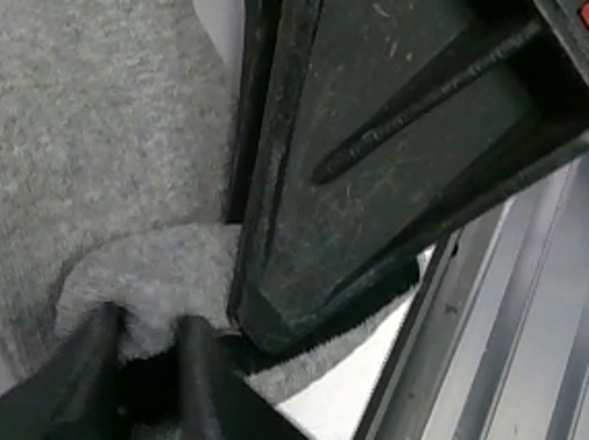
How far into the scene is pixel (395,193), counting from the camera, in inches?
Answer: 6.2 inches.
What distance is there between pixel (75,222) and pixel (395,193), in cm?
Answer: 6.4 centimeters.
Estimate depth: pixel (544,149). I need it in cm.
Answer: 15.7 centimeters.
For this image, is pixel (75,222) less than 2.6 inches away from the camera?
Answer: No.
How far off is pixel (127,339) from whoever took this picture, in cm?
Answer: 14.6 centimeters.
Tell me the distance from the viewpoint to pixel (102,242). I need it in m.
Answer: 0.161 meters.
